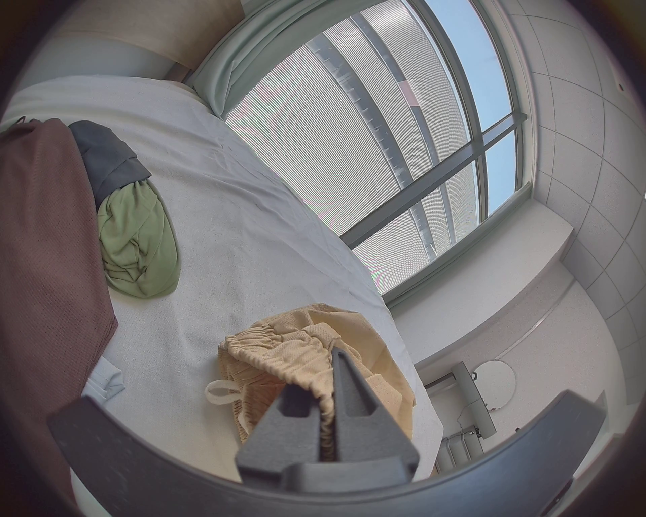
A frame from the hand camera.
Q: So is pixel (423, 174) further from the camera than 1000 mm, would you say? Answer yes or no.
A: yes
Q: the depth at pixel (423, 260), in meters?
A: 1.877 m
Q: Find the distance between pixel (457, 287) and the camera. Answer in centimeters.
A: 170.0 cm
